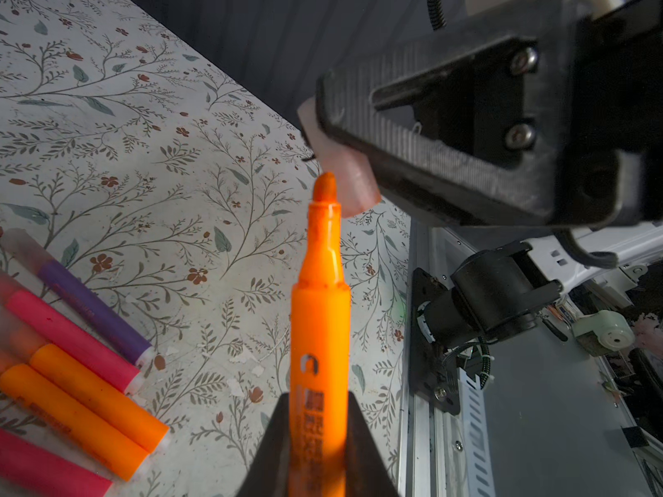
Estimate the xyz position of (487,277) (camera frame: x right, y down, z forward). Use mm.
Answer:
(164, 29, 307)

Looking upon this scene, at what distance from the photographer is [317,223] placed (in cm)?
6.7

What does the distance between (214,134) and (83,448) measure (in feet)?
1.159

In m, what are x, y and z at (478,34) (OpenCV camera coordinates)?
(0.045, -0.062, 0.089)

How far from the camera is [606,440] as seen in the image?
1.629 ft

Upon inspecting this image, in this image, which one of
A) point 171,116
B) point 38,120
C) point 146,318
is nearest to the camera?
point 146,318

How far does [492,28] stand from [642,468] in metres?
0.762

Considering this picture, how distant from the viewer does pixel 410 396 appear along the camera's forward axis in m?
0.322

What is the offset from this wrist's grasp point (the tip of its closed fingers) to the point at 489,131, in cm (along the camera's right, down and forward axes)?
(6.1, -8.9, 0.6)

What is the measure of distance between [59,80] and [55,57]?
42 mm

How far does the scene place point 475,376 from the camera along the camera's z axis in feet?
1.334

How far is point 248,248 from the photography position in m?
0.312

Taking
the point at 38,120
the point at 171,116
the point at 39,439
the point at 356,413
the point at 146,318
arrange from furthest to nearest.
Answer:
the point at 171,116 > the point at 38,120 > the point at 146,318 > the point at 39,439 > the point at 356,413

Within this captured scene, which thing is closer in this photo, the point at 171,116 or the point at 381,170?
the point at 381,170

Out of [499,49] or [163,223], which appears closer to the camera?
[499,49]

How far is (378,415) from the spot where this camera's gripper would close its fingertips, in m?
0.226

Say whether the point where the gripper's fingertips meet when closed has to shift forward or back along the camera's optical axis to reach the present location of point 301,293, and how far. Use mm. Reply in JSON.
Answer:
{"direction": "back", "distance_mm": 27}

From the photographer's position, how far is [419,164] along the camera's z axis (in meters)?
0.085

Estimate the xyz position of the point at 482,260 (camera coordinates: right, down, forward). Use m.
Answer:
(0.163, 0.012, 0.314)

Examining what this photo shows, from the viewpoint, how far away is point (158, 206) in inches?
10.98

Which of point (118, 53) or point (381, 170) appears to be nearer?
point (381, 170)

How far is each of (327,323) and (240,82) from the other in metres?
0.644

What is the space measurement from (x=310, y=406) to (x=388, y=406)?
26.9 centimetres

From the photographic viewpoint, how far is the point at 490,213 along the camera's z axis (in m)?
0.098

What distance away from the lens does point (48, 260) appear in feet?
0.627

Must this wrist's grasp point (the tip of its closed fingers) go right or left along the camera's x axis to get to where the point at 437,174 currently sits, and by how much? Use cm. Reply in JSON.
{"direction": "right", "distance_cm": 3.8}

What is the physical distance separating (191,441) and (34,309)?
13.3 cm
